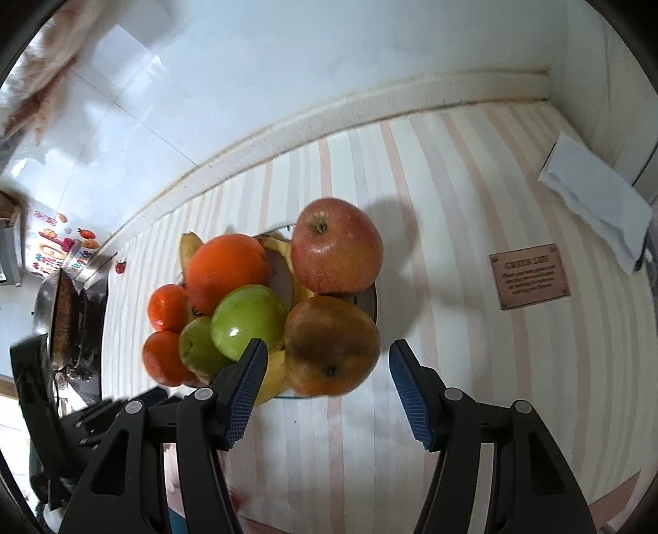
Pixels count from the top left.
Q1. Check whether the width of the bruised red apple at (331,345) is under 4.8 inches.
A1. Yes.

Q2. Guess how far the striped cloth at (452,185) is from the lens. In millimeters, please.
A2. 209 millimeters.

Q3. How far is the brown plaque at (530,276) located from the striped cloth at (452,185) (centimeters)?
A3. 11.1 centimeters.

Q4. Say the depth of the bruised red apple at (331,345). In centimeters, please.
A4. 12.3 centimeters.

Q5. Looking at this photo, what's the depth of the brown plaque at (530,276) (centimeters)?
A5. 15.8 centimeters.

